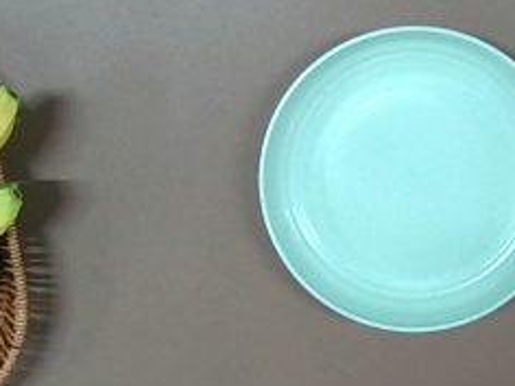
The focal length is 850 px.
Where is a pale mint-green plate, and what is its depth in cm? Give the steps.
Position in the image: (415, 153)
Edge pixels: (414, 27), (414, 330)
Span in pixels = 330 - 27 = 303 px
True span ≈ 19.9 cm
Depth = focal length · true span / span in pixels = 850 · 19.9 / 303 = 55.8 cm
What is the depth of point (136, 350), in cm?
60.0
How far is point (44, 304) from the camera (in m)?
0.594
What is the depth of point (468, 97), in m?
0.549
